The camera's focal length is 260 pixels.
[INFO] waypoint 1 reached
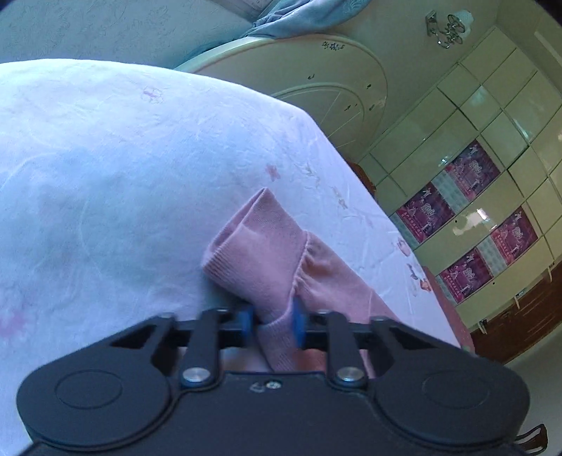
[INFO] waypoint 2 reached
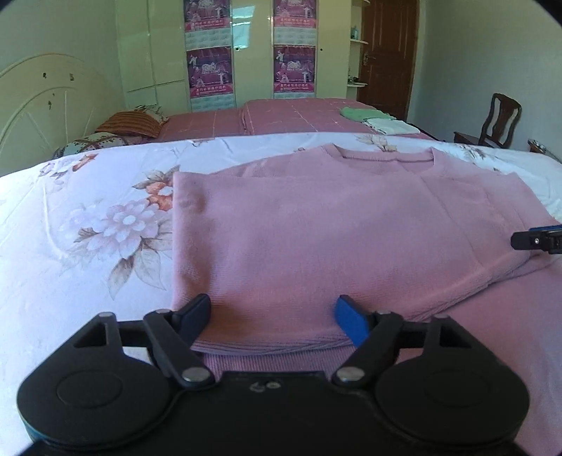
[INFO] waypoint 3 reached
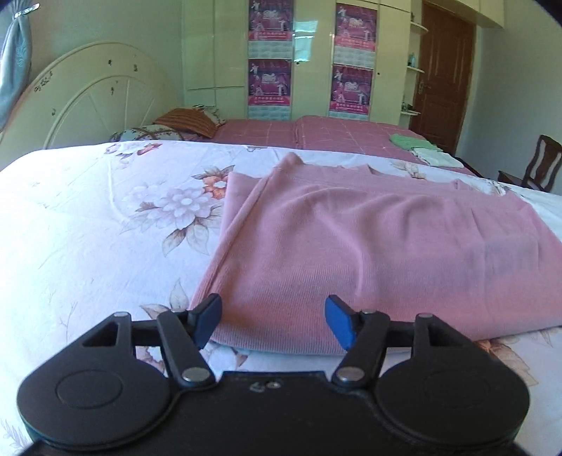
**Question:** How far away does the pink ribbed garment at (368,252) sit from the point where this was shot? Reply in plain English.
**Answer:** The z-distance from the camera to the pink ribbed garment at (368,252) is 0.221 metres.

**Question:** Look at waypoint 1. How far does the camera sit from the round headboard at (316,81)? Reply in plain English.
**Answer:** The depth of the round headboard at (316,81) is 0.812 metres.

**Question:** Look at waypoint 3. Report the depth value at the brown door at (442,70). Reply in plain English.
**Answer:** The brown door at (442,70) lies at roughly 2.124 metres from the camera.

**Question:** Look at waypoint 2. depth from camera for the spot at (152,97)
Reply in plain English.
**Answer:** The spot at (152,97) is at a depth of 1.900 metres.

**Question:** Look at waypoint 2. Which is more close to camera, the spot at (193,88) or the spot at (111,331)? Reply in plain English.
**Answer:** Checking the spot at (193,88) against the spot at (111,331), the one with less depth is the spot at (111,331).

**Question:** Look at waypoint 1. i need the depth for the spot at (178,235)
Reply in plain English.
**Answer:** Seen from the camera, the spot at (178,235) lies at a depth of 0.130 metres.

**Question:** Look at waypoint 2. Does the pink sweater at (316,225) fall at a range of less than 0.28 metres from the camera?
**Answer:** Yes.

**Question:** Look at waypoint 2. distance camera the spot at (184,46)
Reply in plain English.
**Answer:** The image puts the spot at (184,46) at a depth of 1.677 metres.

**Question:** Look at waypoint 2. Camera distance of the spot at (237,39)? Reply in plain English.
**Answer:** From where the picture was taken, the spot at (237,39) is about 1.742 metres away.

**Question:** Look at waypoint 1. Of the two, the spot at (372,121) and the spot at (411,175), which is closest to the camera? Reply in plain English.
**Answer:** In the depth comparison of the spot at (372,121) and the spot at (411,175), the closer one is the spot at (372,121).

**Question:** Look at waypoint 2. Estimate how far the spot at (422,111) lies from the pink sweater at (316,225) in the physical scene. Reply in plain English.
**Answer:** From the pink sweater at (316,225) to the spot at (422,111) it is 3.577 metres.

